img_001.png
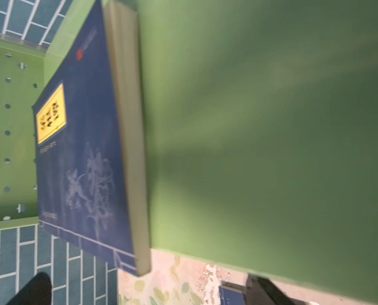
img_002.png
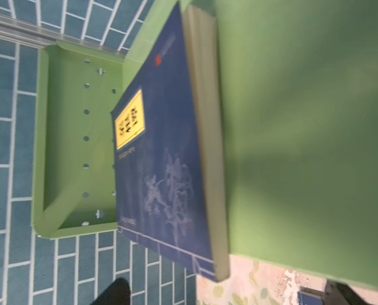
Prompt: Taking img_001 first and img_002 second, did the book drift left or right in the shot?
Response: right

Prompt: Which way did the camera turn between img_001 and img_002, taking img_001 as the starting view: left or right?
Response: left

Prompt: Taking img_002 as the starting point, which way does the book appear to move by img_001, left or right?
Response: left

